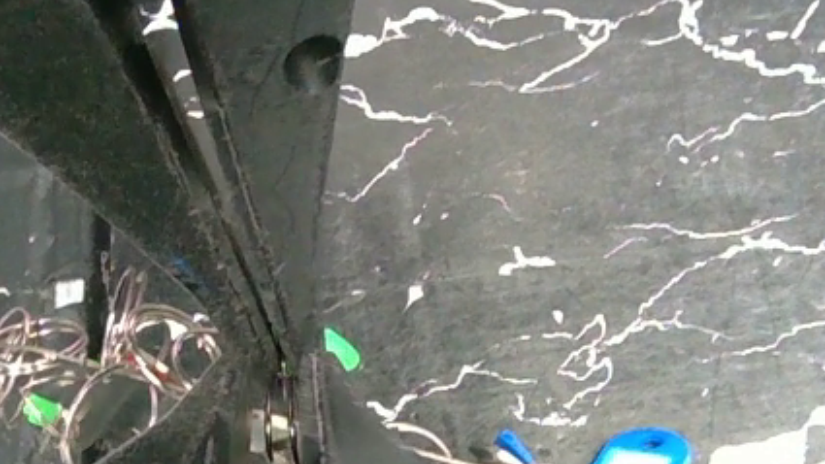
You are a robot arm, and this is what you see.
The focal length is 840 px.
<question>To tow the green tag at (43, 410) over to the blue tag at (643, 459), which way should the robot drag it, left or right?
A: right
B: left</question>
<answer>A: right</answer>
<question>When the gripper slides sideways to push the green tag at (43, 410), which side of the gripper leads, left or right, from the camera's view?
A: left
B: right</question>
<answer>A: left</answer>
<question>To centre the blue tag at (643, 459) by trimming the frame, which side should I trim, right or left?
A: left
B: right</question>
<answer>A: left</answer>
